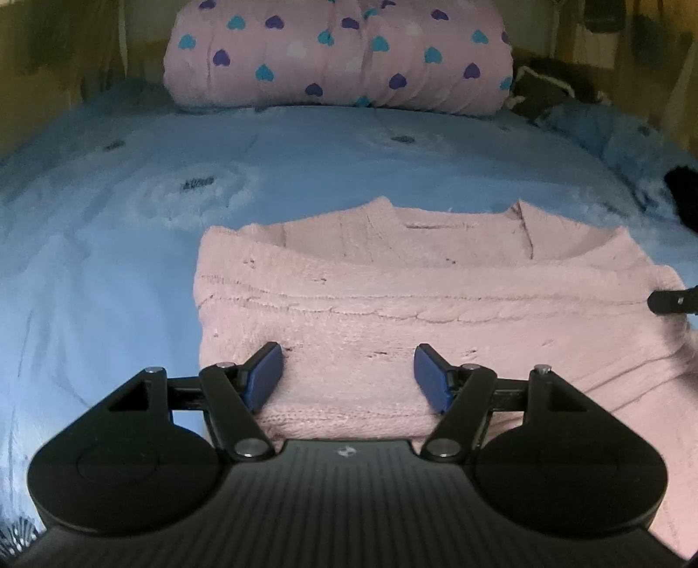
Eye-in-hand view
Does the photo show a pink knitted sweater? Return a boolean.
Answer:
true
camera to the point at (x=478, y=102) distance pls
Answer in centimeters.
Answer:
67.9cm
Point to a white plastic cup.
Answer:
I can't find the white plastic cup in this picture.
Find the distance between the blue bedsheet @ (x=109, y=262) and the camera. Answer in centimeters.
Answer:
23.8cm
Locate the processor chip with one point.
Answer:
I don't see any processor chip in this image.
